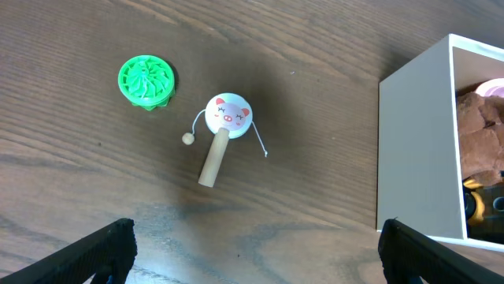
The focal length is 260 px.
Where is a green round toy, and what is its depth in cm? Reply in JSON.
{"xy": [146, 78], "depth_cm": 24.4}
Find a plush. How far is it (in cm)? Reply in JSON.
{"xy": [480, 110], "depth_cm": 25.3}
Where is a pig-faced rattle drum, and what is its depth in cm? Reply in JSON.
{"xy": [228, 110], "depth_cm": 27.0}
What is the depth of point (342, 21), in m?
0.347
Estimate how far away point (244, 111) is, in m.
0.274
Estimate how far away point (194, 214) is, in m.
0.247
